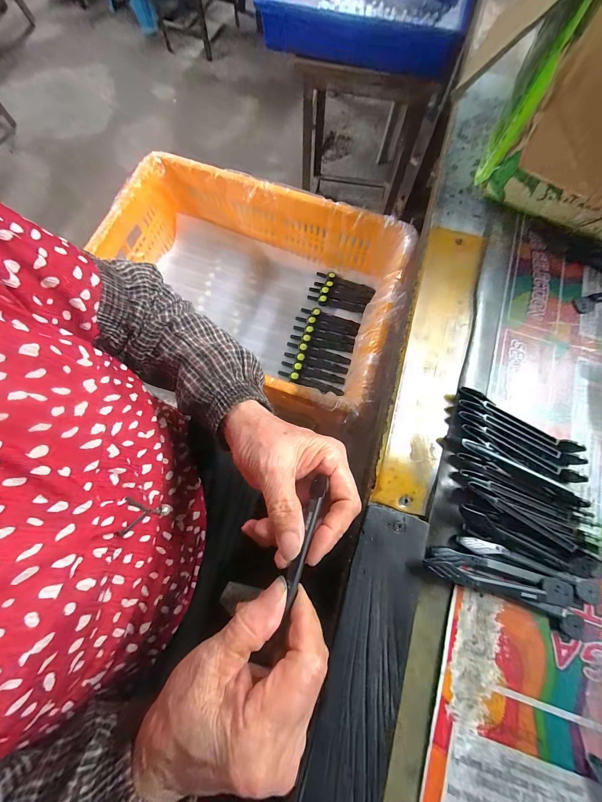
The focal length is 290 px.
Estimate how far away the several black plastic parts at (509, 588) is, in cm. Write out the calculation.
Edges: (426, 550), (584, 623)
True span ~ 12.5 cm
Span in the image = sqrt((584 - 426)**2 + (623 - 550)**2) = 174 px
Distance from the camera = focal length * true span / span in the image = 290 * 12.5 / 174 = 20.8 cm
